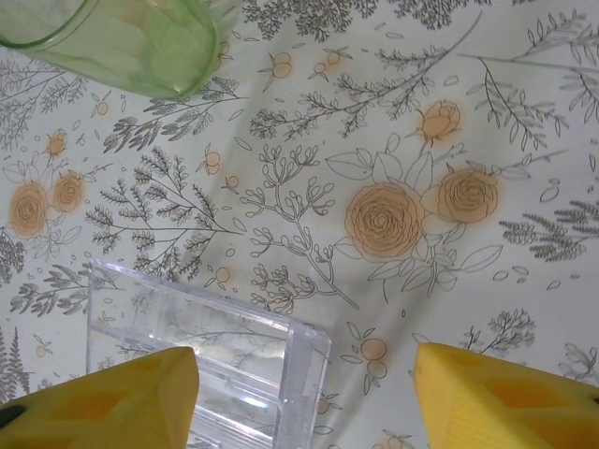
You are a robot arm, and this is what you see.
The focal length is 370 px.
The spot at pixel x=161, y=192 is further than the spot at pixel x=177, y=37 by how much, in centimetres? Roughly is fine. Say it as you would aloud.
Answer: five centimetres
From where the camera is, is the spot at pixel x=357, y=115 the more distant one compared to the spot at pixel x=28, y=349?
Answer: no
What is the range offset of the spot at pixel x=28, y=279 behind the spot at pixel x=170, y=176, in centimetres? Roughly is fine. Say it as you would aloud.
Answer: four centimetres
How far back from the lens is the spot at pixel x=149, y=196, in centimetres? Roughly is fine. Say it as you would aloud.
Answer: twenty-three centimetres
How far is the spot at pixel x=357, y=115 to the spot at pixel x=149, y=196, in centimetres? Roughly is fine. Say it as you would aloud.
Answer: fourteen centimetres
